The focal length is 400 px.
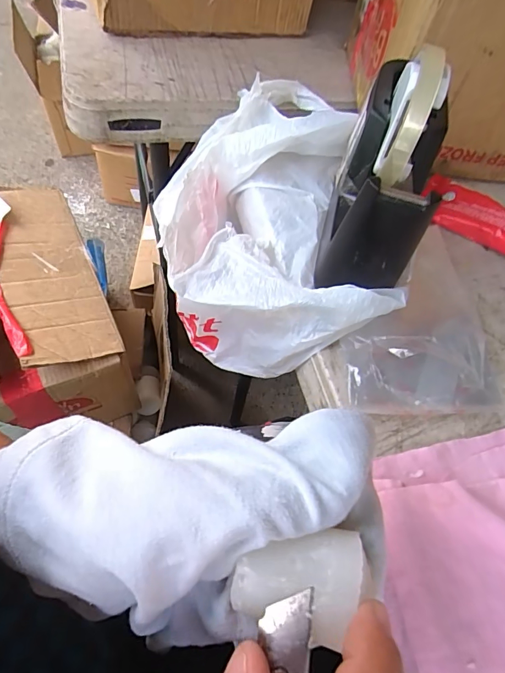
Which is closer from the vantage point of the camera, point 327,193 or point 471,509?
point 471,509

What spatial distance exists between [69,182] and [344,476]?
5.110ft

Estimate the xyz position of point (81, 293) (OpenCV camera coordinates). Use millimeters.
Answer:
(-256, -64, 602)

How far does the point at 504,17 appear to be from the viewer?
297 mm

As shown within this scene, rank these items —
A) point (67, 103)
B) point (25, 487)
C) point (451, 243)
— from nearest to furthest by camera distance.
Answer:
point (25, 487) < point (451, 243) < point (67, 103)

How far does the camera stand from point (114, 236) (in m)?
1.309

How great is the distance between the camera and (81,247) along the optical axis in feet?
2.134

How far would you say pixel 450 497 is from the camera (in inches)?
9.50

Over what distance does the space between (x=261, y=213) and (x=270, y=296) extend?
0.115 metres

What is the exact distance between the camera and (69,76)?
17.08 inches

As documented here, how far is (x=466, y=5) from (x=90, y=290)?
539 mm

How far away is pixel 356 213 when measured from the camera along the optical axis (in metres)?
0.253

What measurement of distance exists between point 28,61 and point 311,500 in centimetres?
164.6

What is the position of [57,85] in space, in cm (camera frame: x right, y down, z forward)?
(-60.8, -78.3, 125.8)

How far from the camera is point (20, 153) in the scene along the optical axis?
4.885 ft

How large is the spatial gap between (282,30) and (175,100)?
22.2 centimetres

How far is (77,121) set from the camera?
436mm

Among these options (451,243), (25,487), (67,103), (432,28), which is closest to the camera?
(25,487)

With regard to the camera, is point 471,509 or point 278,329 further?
point 278,329

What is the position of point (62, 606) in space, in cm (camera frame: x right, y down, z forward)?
(-10.0, 14.3, 21.3)

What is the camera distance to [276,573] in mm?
138

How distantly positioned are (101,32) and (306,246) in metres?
0.386

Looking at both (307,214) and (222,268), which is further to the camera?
(307,214)
